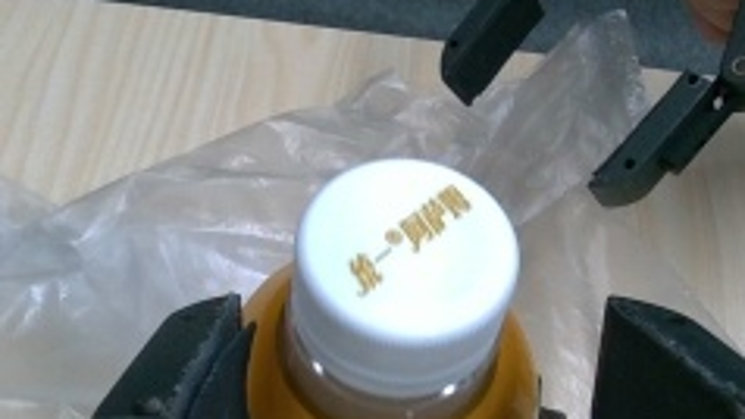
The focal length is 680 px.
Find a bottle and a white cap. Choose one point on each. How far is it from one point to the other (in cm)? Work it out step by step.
Bottle: pixel (392, 376), depth ~ 8.1 cm
White cap: pixel (405, 251), depth ~ 8.8 cm
Difference in the image plane ~ 1.6 cm
Depth difference = 8.8 - 8.1 = 0.7 cm
Straight-line distance = sqrt(difference in the image plane**2 + depth difference**2) = sqrt(1.6**2 + 0.7**2) = 1.7 cm
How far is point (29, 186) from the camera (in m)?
0.293
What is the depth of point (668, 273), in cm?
25.9
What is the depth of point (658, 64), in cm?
125.0
